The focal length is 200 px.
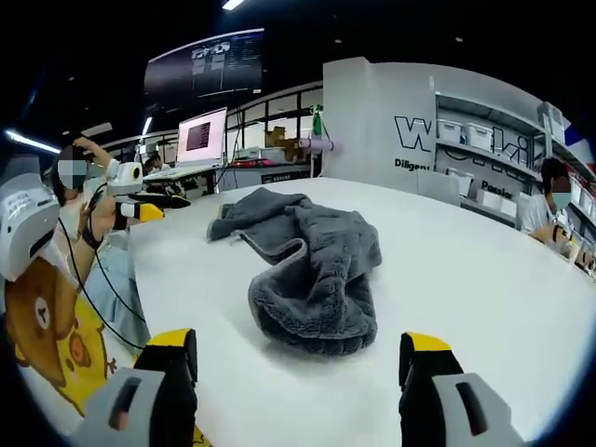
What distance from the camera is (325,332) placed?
13.2 centimetres

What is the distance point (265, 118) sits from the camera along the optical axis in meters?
3.936

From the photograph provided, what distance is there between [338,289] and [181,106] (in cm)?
92.9

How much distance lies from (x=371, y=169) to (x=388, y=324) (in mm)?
2701

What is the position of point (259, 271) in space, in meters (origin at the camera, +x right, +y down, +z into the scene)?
(-0.059, 0.048, 0.285)

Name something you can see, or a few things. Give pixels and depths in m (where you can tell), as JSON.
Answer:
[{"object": "large overhead screen", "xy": [205, 65]}, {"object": "lit computer monitor", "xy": [199, 138], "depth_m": 0.701}]

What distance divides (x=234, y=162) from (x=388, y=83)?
2.477m

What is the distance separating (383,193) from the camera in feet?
2.930

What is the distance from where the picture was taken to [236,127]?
4.581 metres

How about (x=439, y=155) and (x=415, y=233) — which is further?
(x=439, y=155)

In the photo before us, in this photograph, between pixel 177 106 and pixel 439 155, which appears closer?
pixel 177 106

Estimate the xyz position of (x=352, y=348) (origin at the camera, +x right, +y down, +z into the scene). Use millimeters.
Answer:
(44, 91, 141)

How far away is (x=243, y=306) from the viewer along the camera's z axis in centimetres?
21.6

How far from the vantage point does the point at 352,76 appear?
6.824ft

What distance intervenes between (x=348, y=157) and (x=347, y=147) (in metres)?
0.156

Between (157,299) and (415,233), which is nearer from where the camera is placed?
(157,299)

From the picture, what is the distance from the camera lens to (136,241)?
0.365m

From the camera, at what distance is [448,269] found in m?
0.279
